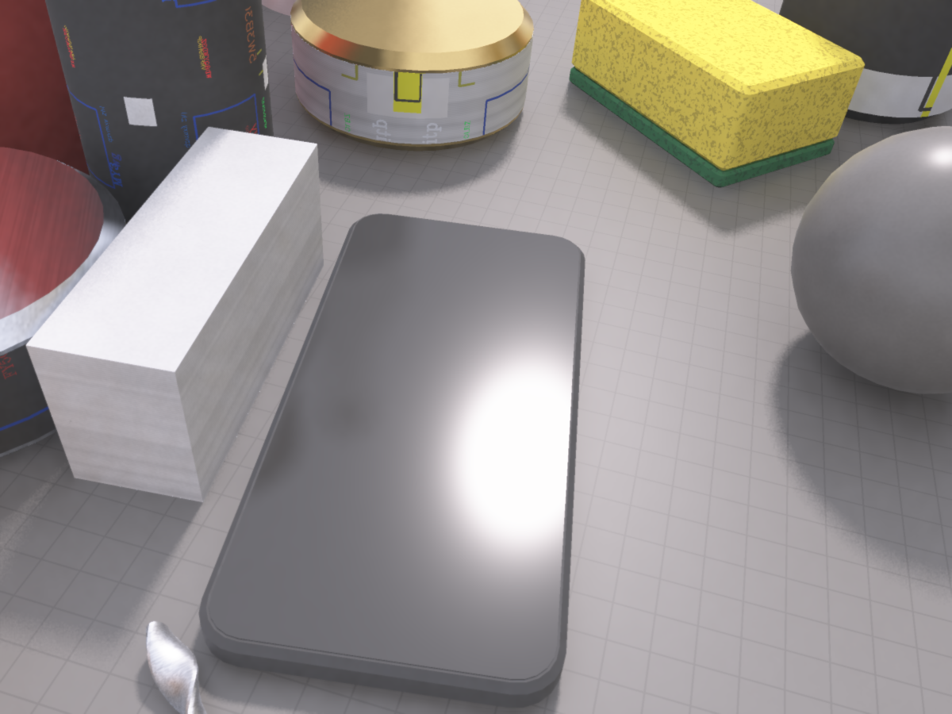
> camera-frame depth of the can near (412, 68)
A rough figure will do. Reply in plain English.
Seen from the camera, the can near (412, 68) lies at a depth of 280 mm.
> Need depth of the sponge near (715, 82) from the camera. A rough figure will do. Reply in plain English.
In this image, the depth of the sponge near (715, 82) is roughly 285 mm.
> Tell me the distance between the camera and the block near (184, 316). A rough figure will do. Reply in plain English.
From the viewpoint of this photo, the block near (184, 316) is 175 mm away.
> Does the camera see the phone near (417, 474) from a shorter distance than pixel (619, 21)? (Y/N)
Y.
